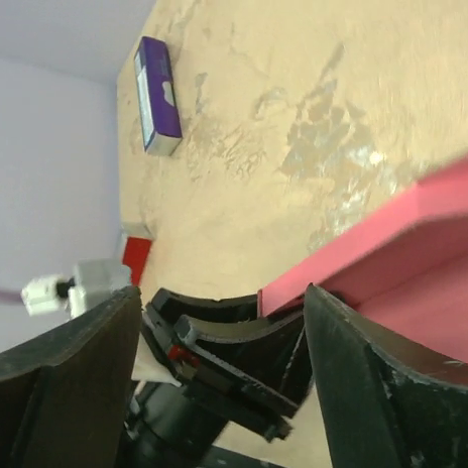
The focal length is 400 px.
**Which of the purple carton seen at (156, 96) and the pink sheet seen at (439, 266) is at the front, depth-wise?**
The pink sheet

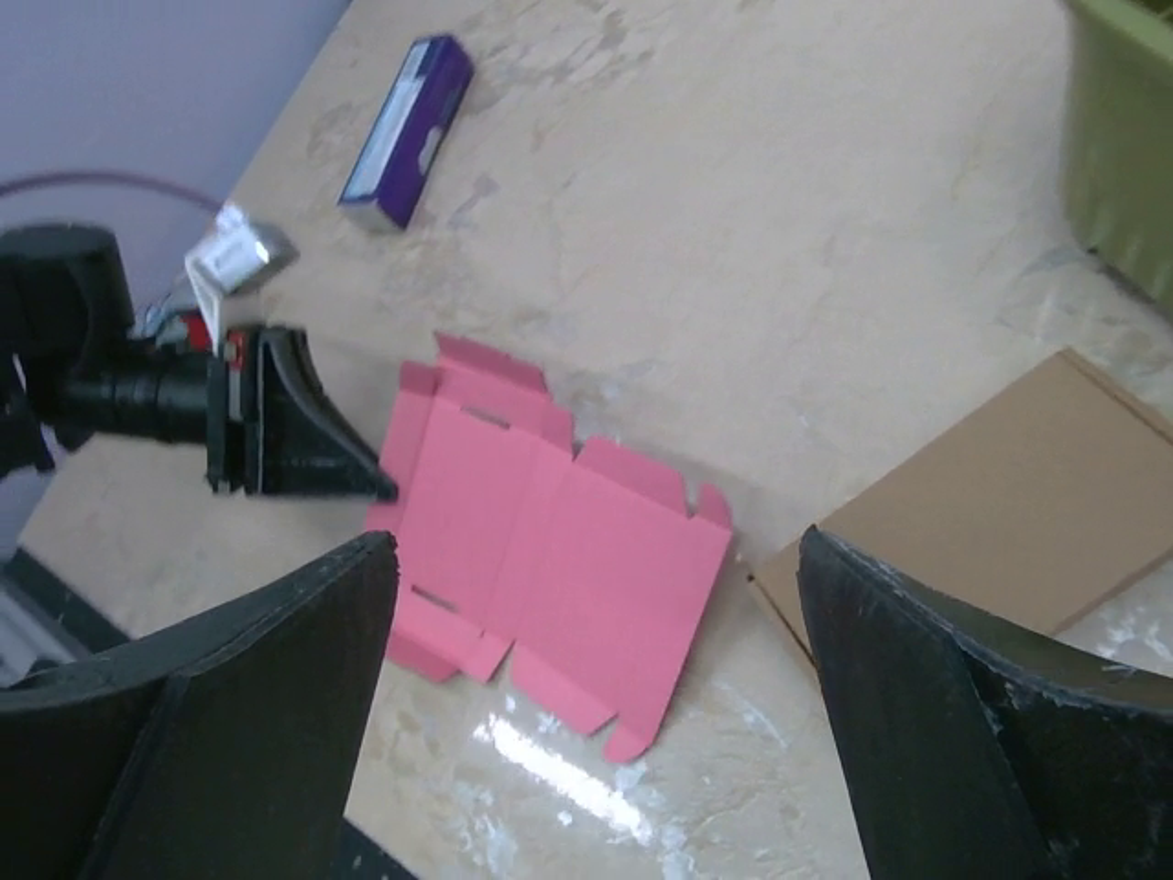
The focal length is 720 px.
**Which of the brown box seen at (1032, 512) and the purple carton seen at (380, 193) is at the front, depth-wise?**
The brown box

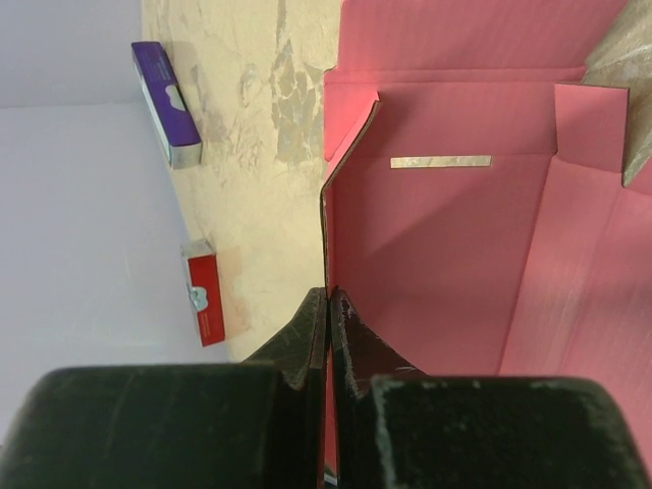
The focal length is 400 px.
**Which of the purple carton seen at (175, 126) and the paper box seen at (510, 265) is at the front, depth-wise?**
The paper box

